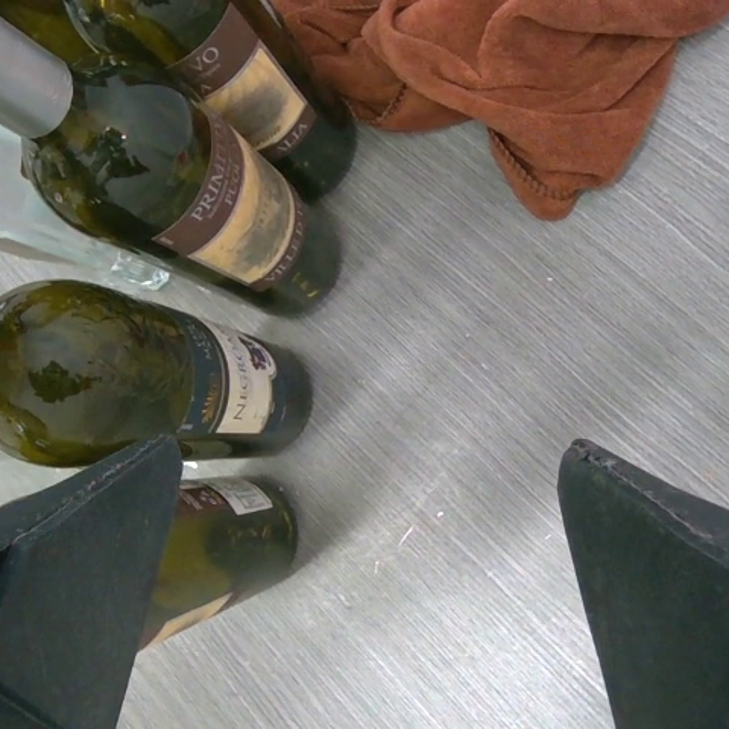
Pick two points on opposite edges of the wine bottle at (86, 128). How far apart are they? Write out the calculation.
True size ≈ 6.0 cm
Endpoints: (39, 189), (136, 66)
Size in pixels = √((136 − 39)² + (189 − 66)²) = 157 px
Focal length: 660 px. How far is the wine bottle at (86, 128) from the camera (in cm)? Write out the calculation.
Distance from the camera = focal length × true size ÷ size in pixels = 660 × 6.0 ÷ 157 = 25.2 cm
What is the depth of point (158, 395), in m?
0.260
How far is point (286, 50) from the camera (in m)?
0.322
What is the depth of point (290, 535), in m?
0.397
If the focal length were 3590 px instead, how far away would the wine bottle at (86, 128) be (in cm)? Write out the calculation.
Distance from the camera = focal length × true size ÷ size in pixels = 3590 × 6.0 ÷ 157 = 137.2 cm
